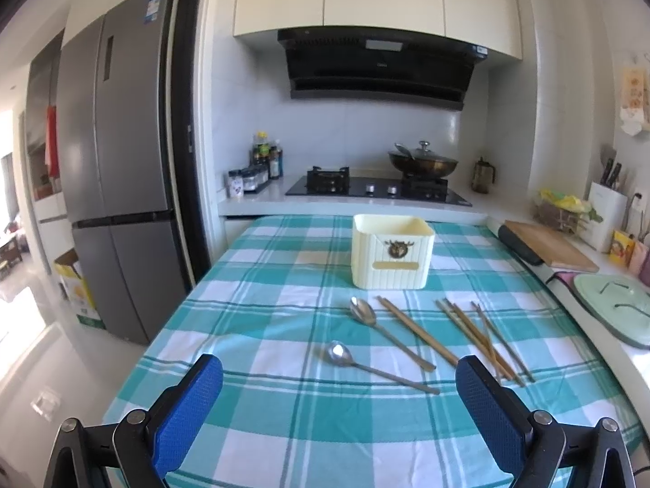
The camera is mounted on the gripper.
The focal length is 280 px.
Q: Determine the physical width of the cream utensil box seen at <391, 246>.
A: Around 16.3 cm.
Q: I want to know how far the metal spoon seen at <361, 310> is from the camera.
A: Around 49.4 cm.
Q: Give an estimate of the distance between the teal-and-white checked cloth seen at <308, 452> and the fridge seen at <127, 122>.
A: Around 122.7 cm.
